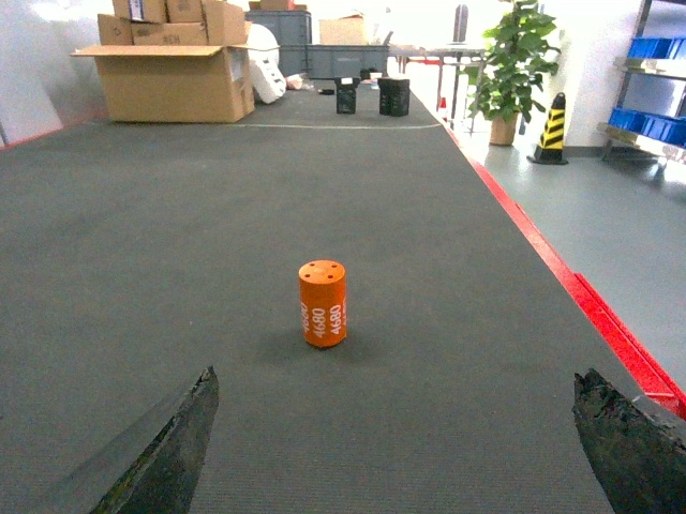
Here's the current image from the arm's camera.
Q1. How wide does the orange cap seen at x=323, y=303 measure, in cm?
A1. approximately 4.3 cm

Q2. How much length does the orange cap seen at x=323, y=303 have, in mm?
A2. approximately 88 mm

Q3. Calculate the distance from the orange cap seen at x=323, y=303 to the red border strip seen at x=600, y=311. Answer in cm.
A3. approximately 31.8 cm

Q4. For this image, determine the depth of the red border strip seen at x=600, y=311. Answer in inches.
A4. approximately 18.9 in

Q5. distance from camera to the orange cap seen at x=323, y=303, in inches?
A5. approximately 15.9 in

